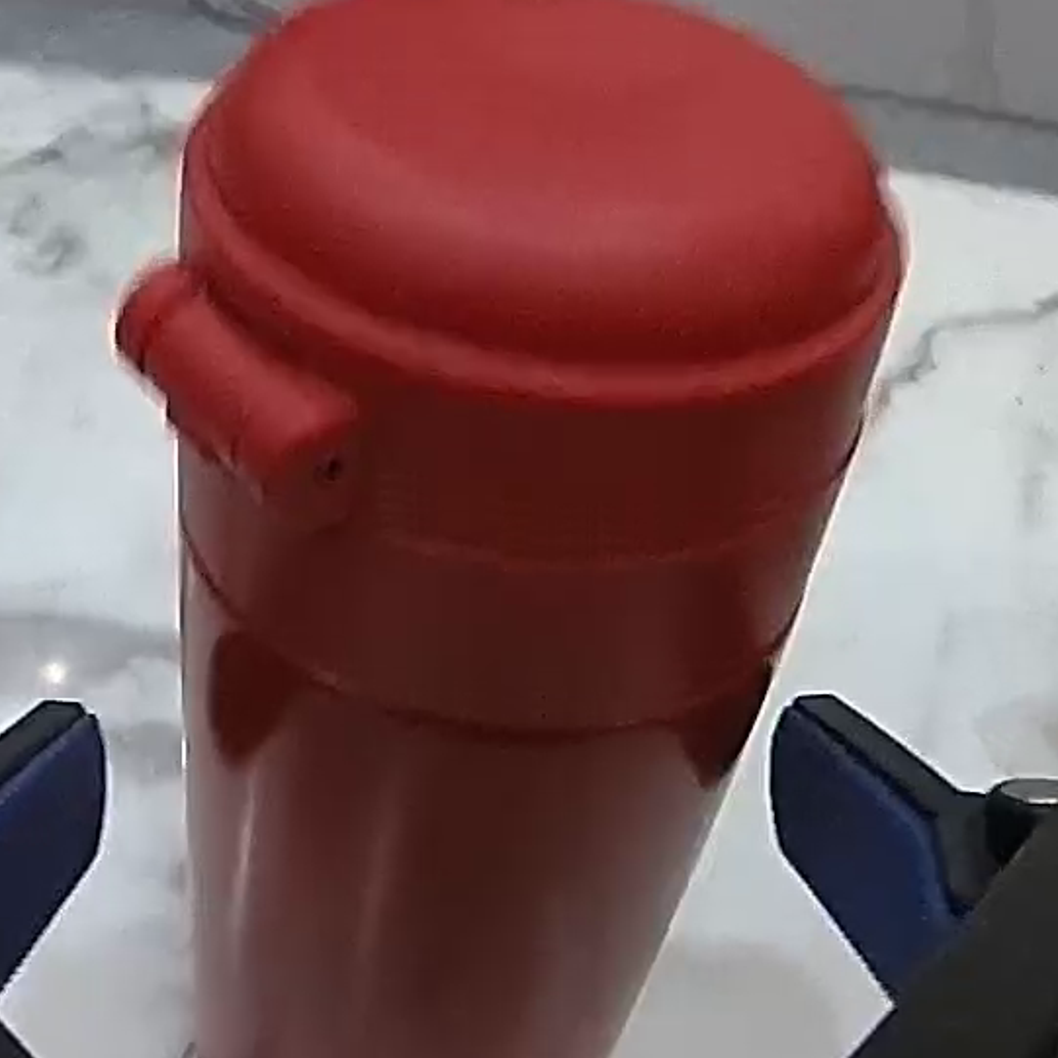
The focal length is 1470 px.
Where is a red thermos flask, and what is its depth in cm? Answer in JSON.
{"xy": [509, 337], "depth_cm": 9.6}
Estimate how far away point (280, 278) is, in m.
0.101
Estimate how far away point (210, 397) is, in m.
0.103
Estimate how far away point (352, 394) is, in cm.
10.0
